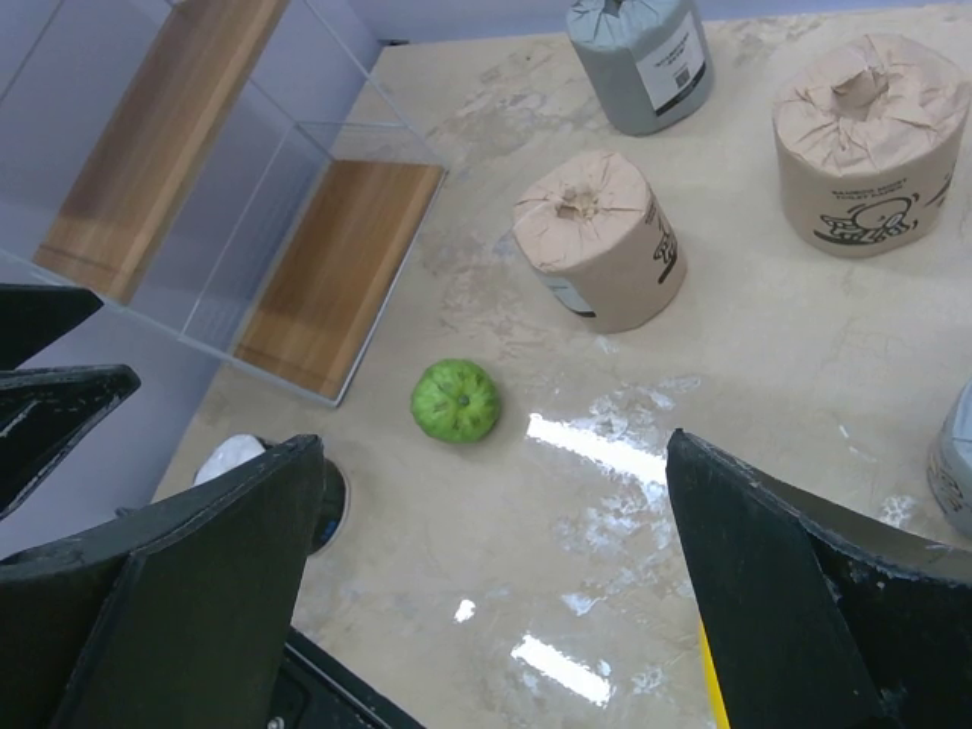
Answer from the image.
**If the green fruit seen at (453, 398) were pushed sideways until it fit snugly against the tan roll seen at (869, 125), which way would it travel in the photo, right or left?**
right

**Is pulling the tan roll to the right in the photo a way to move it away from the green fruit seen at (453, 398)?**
yes

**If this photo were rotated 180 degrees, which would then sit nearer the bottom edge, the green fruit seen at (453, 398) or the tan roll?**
the tan roll

